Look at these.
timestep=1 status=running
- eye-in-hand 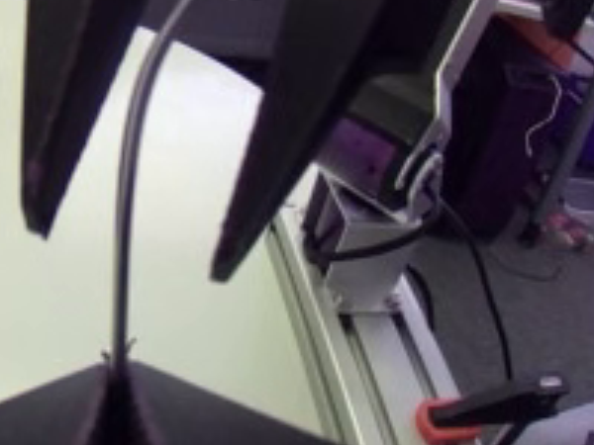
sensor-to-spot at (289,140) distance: 0.095 metres
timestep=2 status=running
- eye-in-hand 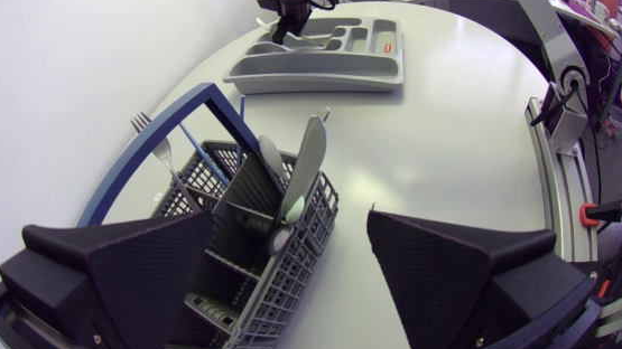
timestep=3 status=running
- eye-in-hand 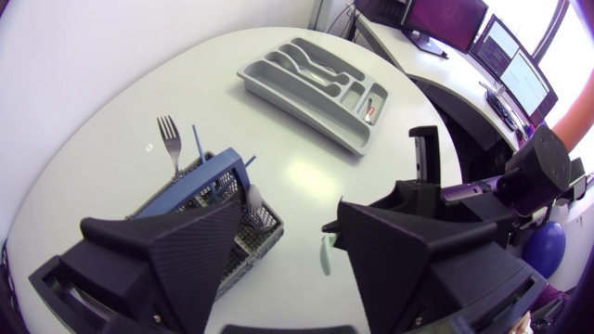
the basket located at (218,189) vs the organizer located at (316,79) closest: the basket
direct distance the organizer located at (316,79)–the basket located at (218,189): 0.403 metres
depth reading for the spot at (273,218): 0.262 metres
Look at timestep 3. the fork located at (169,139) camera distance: 0.249 metres
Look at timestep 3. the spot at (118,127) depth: 0.409 metres
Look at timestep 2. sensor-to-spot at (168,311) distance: 0.064 metres
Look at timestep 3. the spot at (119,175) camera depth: 0.351 metres
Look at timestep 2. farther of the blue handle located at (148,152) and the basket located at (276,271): the basket
